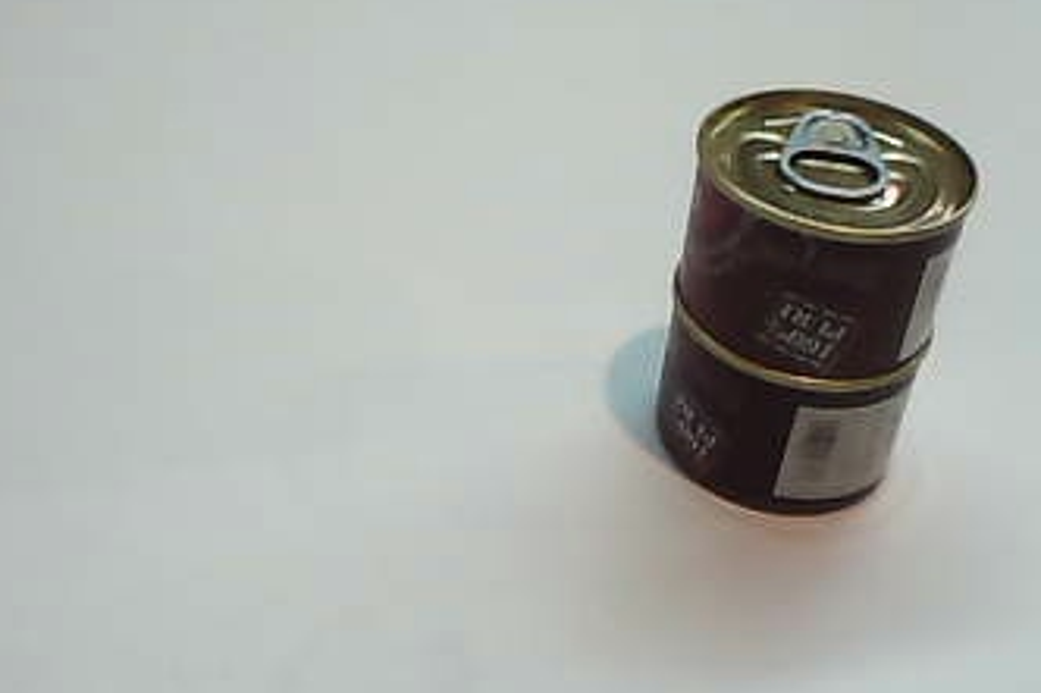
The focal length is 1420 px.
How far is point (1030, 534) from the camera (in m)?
0.298
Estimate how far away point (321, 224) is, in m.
0.373
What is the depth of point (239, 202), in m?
0.379
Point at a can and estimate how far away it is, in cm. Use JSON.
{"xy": [829, 211], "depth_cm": 26.2}
